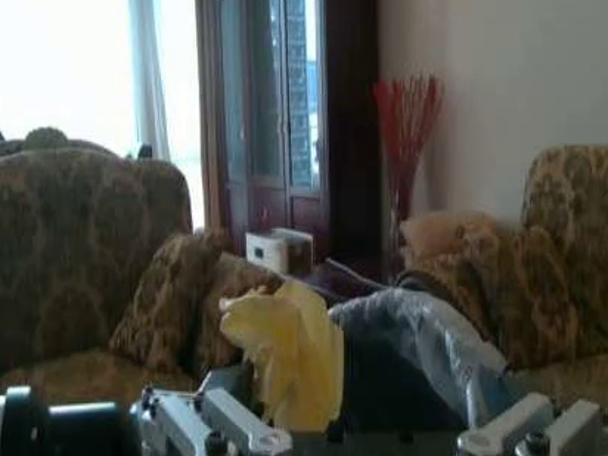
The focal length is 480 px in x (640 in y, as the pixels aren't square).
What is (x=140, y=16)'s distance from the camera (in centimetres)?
393.0

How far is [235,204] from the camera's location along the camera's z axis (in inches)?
156.06

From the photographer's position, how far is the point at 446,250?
199.8cm

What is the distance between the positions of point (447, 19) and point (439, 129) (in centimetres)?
44.0

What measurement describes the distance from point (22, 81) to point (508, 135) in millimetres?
3444

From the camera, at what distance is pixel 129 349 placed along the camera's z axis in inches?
66.47

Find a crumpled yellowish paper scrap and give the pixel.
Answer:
(288, 347)

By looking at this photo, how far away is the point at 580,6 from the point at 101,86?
348.1 cm

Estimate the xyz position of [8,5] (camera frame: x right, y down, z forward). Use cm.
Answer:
(-216.2, -122.8, 363.0)

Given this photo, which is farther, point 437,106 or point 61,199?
point 437,106

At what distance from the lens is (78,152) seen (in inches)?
74.19

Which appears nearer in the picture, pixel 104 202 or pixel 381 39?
pixel 104 202

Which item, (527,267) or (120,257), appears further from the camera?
(120,257)

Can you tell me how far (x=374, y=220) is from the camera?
3.025m

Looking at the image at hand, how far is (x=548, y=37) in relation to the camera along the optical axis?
2.077 metres

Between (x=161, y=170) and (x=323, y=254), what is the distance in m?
1.160

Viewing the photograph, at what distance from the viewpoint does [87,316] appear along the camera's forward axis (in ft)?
5.919

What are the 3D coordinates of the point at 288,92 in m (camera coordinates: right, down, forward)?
(-0.094, -0.665, 3.133)
